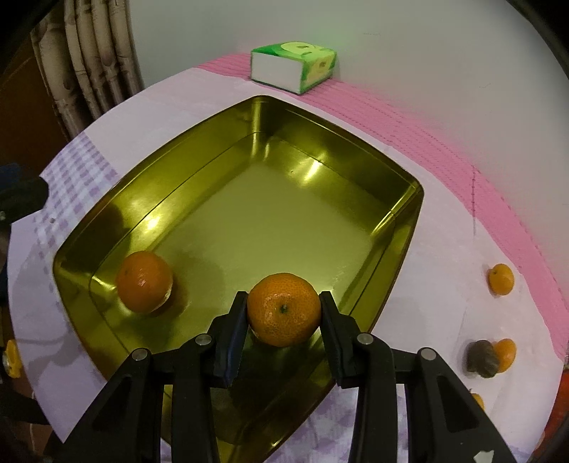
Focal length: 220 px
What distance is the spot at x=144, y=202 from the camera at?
14.7 cm
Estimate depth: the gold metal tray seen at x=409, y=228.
13.1 cm
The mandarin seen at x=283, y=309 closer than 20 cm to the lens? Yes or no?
yes
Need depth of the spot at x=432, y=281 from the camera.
16.5 cm
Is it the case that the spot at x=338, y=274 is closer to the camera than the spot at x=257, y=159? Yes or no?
yes
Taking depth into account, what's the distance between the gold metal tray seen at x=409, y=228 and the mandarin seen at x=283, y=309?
9.9 cm
